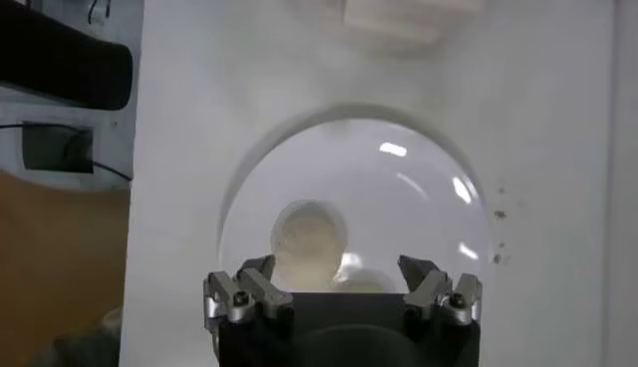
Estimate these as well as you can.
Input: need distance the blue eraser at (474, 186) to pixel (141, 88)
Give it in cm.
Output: The camera can't see the blue eraser from here.
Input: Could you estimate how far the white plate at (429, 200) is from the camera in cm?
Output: Roughly 39.6 cm.
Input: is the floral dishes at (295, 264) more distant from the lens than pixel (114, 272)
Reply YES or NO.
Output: I can't find the floral dishes in this picture.
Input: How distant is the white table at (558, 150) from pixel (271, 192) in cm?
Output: roughly 38.0 cm
